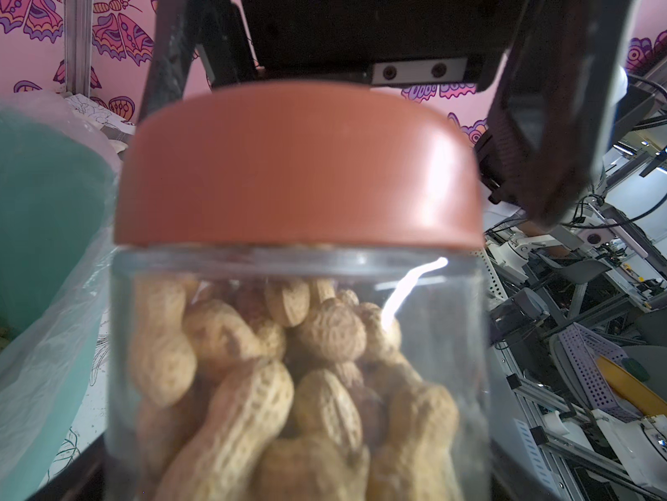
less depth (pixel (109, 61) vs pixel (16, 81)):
Pixel (16, 81)
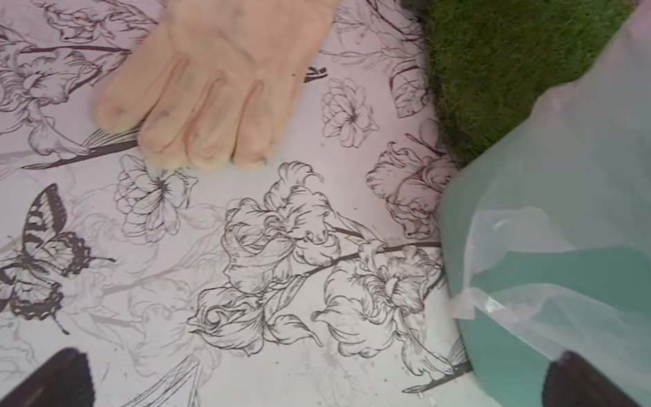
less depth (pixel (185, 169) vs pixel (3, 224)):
Pixel (3, 224)
